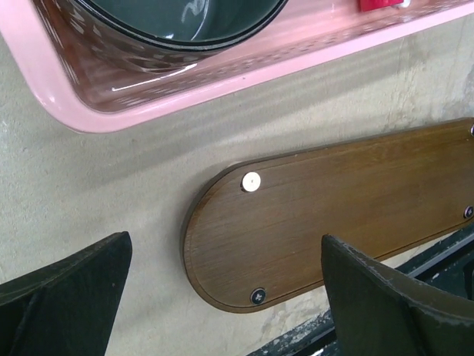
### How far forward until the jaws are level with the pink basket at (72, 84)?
Approx. 13mm.

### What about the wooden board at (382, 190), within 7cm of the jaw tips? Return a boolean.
False

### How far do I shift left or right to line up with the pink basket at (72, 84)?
46mm left.

